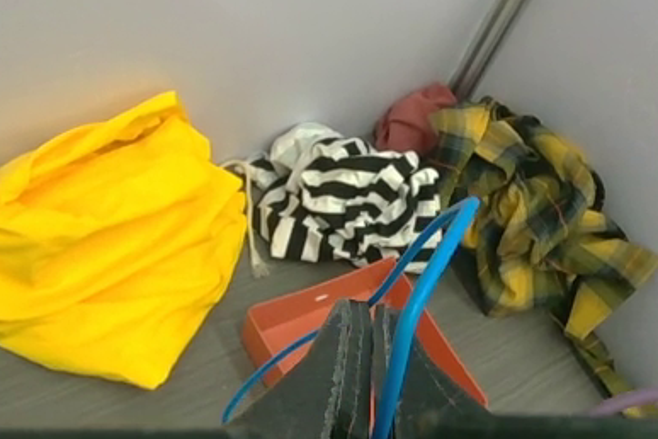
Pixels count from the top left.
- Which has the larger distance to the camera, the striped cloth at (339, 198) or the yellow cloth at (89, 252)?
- The striped cloth sits farther back.
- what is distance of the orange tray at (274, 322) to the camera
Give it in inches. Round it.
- The camera is 28 in from the orange tray at (274, 322).
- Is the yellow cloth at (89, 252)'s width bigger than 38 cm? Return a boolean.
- False
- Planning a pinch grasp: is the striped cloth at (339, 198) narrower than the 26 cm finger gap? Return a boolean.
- True
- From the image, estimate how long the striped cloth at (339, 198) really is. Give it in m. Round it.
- It's 0.22 m long.
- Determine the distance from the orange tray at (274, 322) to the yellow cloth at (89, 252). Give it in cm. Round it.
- About 20 cm, straight-line.
